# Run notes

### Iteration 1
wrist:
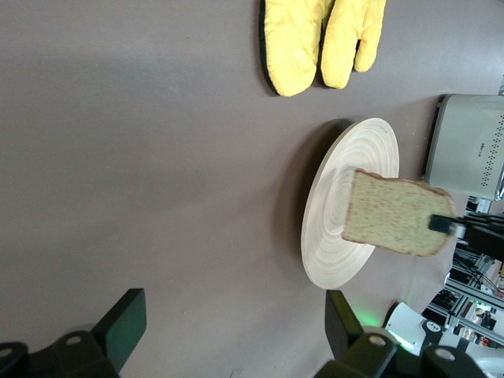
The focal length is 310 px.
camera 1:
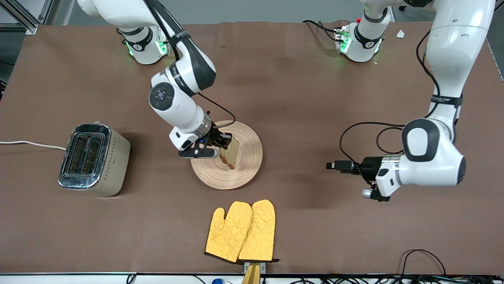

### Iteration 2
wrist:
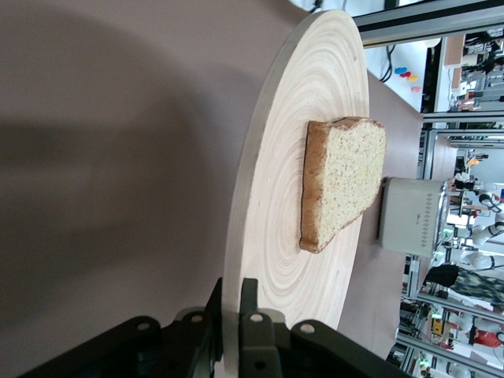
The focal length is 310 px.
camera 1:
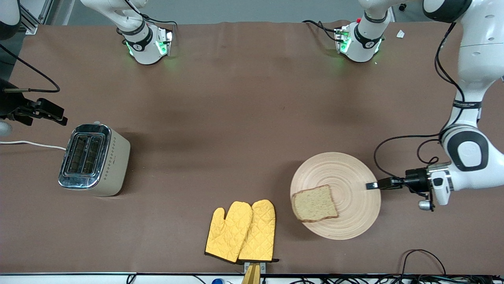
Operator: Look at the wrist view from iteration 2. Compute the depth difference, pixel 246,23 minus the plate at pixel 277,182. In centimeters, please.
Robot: Approximately 16.5 cm.
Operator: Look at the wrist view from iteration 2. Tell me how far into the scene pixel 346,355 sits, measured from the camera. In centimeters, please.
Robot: Approximately 9.5 cm.
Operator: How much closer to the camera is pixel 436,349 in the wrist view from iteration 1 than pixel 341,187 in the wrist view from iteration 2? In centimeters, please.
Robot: 17.5 cm.
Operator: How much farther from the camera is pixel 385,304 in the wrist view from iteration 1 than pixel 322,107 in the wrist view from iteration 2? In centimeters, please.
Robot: 66.3 cm.
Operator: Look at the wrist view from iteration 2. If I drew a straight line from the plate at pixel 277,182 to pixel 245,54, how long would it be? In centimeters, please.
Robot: Approximately 24.0 cm.
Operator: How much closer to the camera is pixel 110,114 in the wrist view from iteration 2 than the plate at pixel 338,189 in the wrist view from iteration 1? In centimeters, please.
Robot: 26.7 cm.
